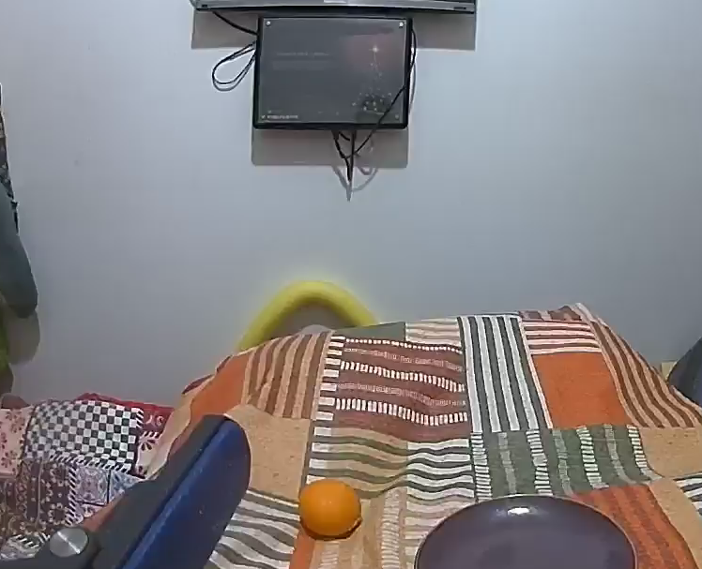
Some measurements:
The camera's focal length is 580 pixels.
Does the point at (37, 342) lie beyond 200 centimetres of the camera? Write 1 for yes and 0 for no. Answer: 0
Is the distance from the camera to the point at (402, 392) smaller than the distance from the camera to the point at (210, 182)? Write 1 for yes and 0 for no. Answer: 1
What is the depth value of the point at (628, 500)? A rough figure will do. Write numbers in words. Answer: fifty-three centimetres
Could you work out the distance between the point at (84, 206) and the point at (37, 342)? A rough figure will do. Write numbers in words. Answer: forty-seven centimetres
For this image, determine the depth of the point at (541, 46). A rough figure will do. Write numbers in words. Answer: one hundred forty-three centimetres
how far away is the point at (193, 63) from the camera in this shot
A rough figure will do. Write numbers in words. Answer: one hundred forty-four centimetres
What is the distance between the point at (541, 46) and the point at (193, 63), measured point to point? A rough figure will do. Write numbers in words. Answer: ninety-five centimetres
